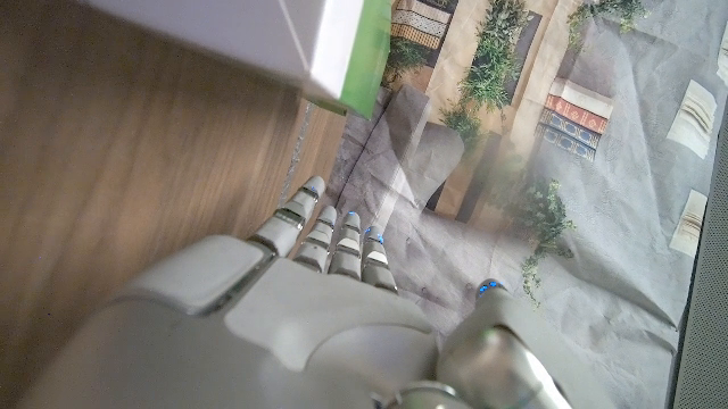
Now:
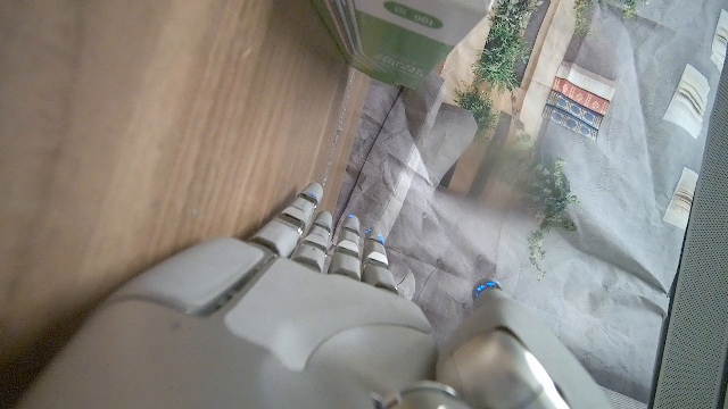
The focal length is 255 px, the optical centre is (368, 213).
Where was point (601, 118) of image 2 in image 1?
[598, 137]
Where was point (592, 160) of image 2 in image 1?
[589, 182]
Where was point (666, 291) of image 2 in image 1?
[675, 325]
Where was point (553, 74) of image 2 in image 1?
[546, 91]
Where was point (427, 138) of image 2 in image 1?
[411, 158]
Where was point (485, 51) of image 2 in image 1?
[472, 68]
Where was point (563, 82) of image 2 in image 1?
[557, 99]
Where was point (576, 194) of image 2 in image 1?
[572, 219]
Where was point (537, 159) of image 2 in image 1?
[529, 181]
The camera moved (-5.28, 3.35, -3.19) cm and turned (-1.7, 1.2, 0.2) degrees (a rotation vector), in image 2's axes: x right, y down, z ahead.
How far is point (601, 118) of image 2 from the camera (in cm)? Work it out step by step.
Same point in image 1: (598, 137)
Lens distortion: small
With the camera's turn undone = (598, 137) rotated by (1.7, -1.2, -0.2) degrees = (590, 129)
Disparity in x = 590 - 601 = -11 px
Pixels from centre = 590 - 368 = 222 px
Depth = (focal length * move right - pixels from centre * move ahead) / disparity = (255 * (-5.28) - 222 * (-3.19)) / (-11) = (-1346.4 - (-708.18)) / (-11) = -638.22 / (-11) = 58.0 cm
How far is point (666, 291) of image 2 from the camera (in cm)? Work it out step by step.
Same point in image 1: (675, 325)
Lens distortion: small, but non-square pixels can throw off triangulation
Estimated depth ~ 59.3 cm
